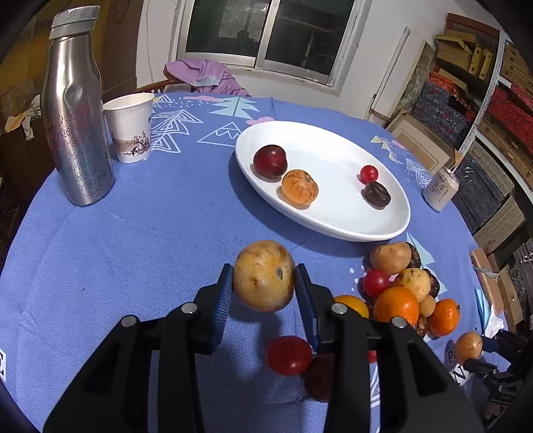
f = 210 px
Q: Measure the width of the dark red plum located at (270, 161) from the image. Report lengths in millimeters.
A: 38
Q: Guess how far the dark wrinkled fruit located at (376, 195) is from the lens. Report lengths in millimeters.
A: 249
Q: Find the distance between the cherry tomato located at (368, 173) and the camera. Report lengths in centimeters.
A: 28.4
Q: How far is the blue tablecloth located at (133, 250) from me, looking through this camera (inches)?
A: 6.1
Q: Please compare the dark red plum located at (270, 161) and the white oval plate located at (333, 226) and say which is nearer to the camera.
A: white oval plate
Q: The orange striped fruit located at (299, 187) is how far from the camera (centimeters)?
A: 20.4
